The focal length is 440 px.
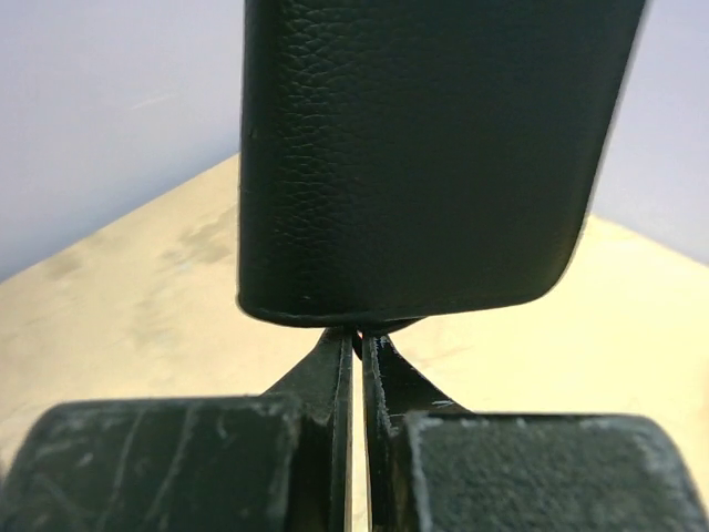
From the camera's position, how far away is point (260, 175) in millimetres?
91

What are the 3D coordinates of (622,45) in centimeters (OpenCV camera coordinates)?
(5.9, -5.1, 9.7)

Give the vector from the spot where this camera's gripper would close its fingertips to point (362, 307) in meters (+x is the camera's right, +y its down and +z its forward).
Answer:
(0.001, -0.010, -0.046)

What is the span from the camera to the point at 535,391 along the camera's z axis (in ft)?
1.417

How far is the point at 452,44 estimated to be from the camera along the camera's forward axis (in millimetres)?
88

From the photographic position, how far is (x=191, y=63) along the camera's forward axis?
649 millimetres

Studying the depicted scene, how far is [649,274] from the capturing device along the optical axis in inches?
20.78

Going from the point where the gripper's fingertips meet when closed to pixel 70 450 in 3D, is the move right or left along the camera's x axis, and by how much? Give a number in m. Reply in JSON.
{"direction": "left", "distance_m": 0.020}

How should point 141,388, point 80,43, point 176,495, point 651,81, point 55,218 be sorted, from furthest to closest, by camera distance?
point 55,218
point 80,43
point 651,81
point 141,388
point 176,495

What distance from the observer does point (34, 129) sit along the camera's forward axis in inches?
21.18

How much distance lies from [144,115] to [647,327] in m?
0.718

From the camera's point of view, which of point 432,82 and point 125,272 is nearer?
point 432,82

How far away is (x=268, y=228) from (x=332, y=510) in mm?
56

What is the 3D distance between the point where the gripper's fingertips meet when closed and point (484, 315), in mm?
372

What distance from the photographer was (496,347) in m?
0.466

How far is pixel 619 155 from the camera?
55.0 centimetres

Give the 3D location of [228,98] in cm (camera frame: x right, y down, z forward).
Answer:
(-22.7, -29.4, 72.9)

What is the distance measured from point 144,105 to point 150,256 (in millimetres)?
237

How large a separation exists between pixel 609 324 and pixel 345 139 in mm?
490

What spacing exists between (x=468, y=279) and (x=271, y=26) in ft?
0.229

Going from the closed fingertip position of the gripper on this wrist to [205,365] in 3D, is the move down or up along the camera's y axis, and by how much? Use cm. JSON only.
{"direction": "down", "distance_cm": 7.9}

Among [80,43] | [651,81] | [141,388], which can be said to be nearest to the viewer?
[141,388]

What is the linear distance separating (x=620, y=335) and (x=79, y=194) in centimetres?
72.8

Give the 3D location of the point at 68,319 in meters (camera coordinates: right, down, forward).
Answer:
(-0.338, 0.054, 0.494)

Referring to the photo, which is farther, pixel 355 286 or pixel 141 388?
pixel 141 388

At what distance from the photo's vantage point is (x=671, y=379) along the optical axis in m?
0.438
